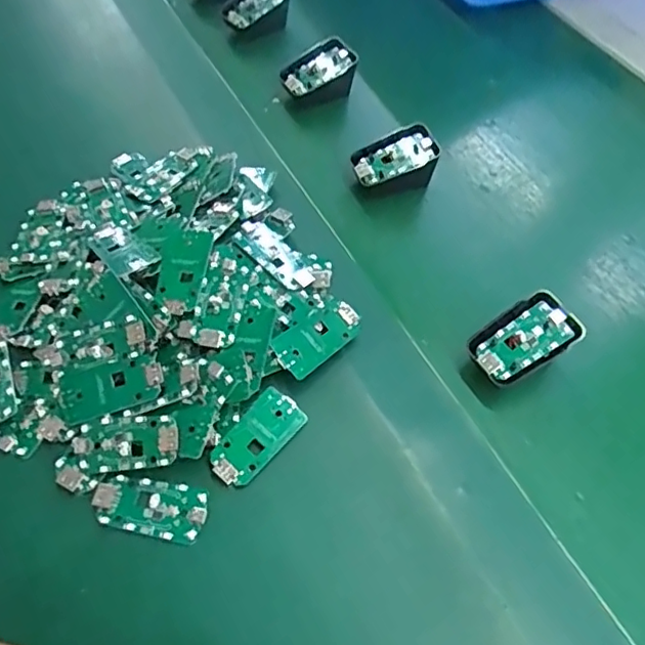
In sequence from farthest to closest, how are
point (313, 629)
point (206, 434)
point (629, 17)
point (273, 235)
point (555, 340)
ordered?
point (629, 17) > point (273, 235) > point (555, 340) > point (206, 434) > point (313, 629)

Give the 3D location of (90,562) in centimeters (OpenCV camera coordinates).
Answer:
(-12.7, 13.1, 32.8)

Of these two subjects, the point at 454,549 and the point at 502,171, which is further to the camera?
the point at 502,171

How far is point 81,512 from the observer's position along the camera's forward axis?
342 mm

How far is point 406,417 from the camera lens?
380 millimetres

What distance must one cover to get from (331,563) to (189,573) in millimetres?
78

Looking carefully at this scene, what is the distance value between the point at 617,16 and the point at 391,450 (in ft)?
2.094

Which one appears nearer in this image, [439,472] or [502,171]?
[439,472]

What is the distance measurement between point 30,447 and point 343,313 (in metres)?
0.212

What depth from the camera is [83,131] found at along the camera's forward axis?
847mm

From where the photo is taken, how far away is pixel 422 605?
31.7cm

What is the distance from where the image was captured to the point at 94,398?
0.359 meters

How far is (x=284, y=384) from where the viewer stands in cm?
38.3

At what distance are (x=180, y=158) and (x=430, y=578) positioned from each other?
361 mm

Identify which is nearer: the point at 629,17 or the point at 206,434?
the point at 206,434

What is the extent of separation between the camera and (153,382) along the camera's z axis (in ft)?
1.182

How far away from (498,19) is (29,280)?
2.085ft

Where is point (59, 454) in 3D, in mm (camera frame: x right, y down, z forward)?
(-157, 79, 358)

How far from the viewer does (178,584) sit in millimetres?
325

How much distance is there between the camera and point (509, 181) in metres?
0.529

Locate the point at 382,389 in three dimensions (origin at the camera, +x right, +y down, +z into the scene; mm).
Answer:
(39, 43, 388)

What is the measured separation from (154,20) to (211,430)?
609mm

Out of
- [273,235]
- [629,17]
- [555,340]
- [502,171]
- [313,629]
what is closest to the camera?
[313,629]
